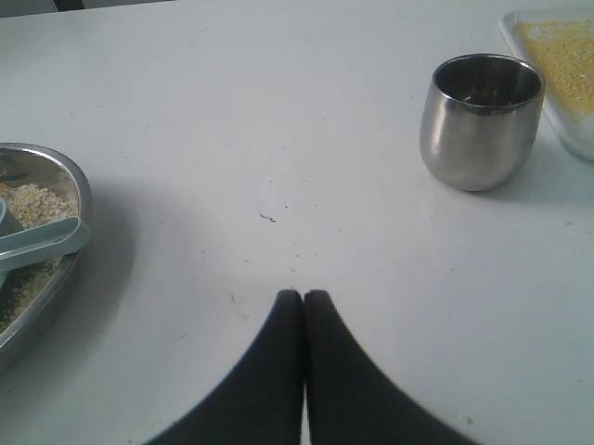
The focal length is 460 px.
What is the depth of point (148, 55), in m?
0.537
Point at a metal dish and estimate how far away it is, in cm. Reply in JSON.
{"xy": [79, 190], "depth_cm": 30.1}
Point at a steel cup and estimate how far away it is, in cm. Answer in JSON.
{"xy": [478, 125], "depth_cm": 28.1}
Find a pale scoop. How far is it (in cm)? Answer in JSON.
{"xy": [42, 243], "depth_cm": 26.7}
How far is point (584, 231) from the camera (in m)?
0.296
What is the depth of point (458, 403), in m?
0.223
